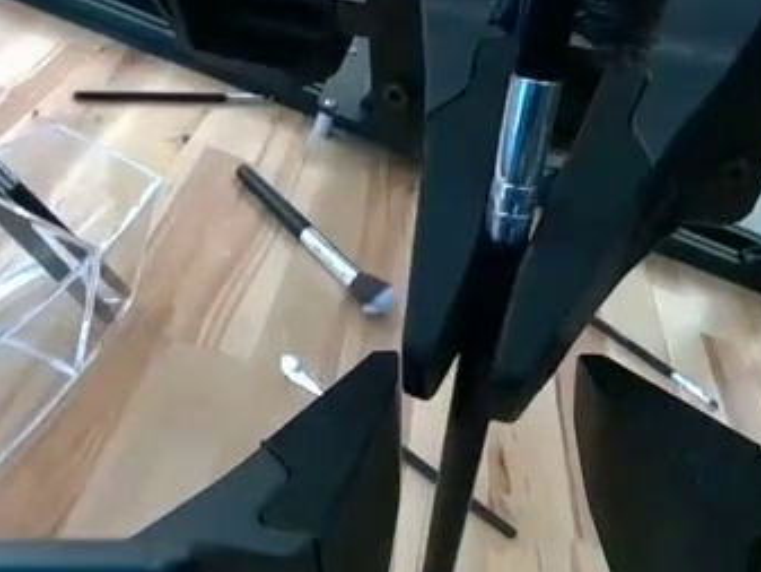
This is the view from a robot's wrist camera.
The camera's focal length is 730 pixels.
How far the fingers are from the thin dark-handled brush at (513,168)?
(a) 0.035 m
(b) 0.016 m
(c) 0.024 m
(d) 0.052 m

(a) 0.035 m

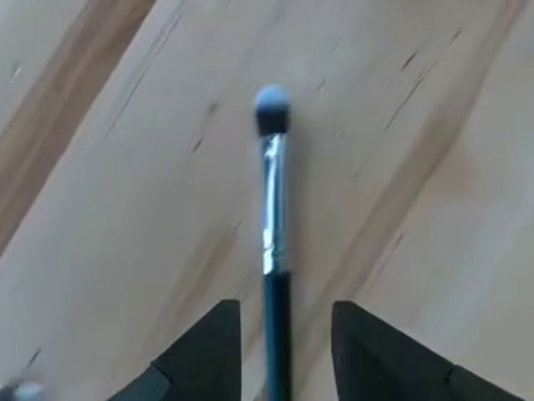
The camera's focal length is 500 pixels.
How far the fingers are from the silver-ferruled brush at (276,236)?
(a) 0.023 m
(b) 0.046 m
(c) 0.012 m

(b) 0.046 m

